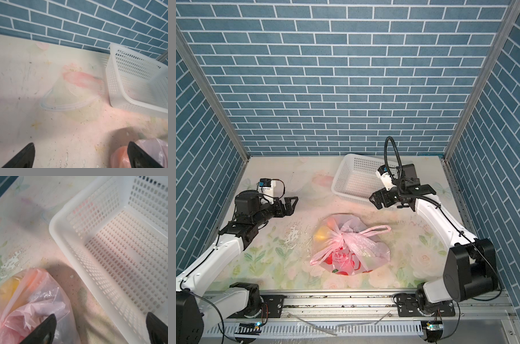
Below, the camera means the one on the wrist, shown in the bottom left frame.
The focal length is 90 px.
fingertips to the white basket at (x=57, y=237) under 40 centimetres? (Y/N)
Y

